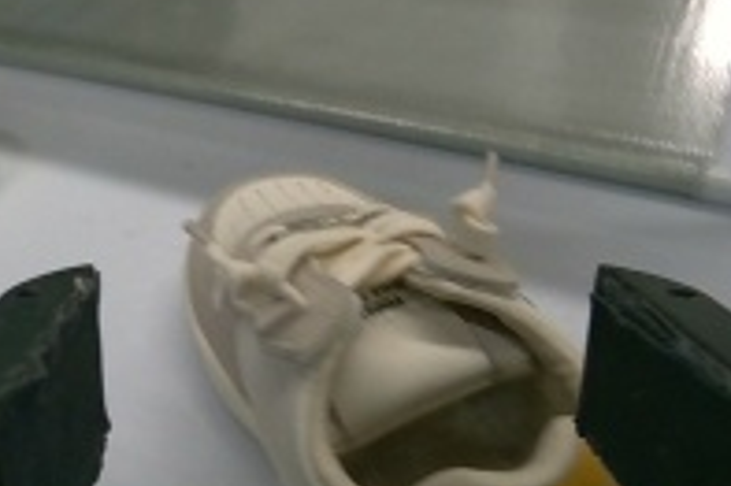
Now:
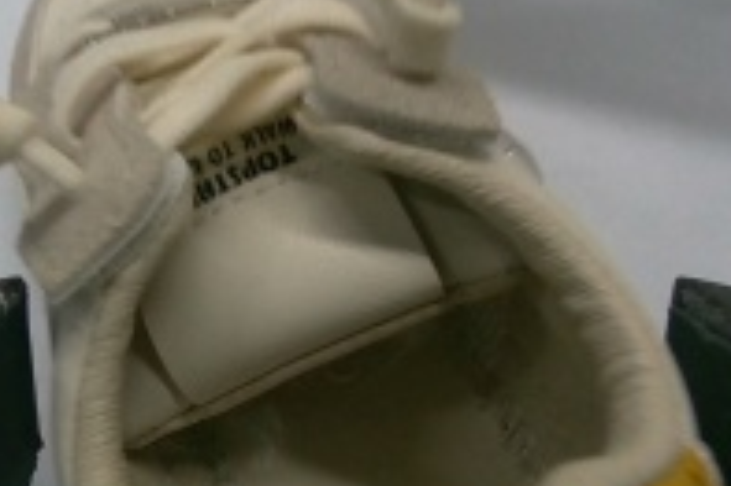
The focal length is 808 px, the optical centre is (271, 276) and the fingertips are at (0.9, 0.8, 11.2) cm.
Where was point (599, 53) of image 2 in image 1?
[572, 259]
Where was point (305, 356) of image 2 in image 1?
[414, 409]
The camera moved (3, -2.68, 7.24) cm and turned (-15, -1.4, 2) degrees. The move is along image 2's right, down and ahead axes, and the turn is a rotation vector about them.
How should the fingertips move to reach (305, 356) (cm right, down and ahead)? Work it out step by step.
Same point in image 1: (414, 409)
Lens distortion: small
Without the rotation = (414, 409) rotated by (15, 1.4, -2) degrees = (434, 191)
Shift in y = 191 − 356 = -165 px
Pixels from centre = 191 − 276 = -85 px
Depth = (focal length × move down − pixels from centre × move ahead) ÷ shift = (808 × (-2.68) − (-85) × 7.24) ÷ (-165) = (-2165.44 − (-615.4)) ÷ (-165) = -1550.04 ÷ (-165) = 9.4 cm
Right of the camera = (x − centre x) × depth ÷ focal length = (305 − 271) × 9.4 ÷ 808 = 0.4 cm
Down from the camera = (y − centre y) × depth ÷ focal length = (356 − 276) × 9.4 ÷ 808 = 0.9 cm
Offset = (right, down, depth) − fingertips = (0.4, 0.9, 9.4) − (0.9, 0.8, 11.2) = (-0.5, 0.1, -1.8) cm
Between the fingers? yes
